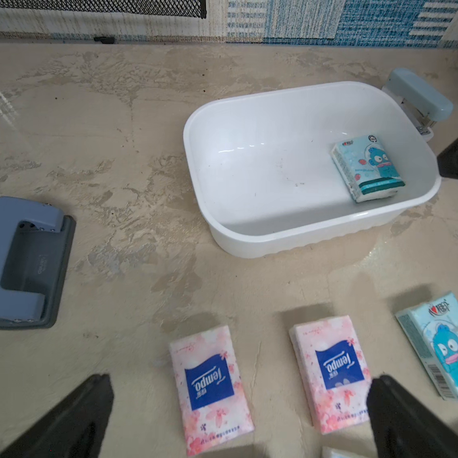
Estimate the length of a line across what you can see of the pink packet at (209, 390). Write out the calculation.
Physical size ≈ 4.6 cm
Edges: (179, 398), (241, 382)
Size in the image = √((241 − 179)² + (398 − 382)²) = 64 px
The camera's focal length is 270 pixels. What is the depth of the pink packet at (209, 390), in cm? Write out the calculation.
Distance = focal length × physical size / size in the image = 270 × 4.6 / 64 = 19.4 cm
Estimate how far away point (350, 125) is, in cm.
35.1
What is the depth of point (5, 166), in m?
0.311
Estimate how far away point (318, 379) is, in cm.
21.0
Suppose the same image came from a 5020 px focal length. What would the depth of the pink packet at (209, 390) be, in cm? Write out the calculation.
Distance = focal length × physical size / size in the image = 5020 × 4.6 / 64 = 360.8 cm
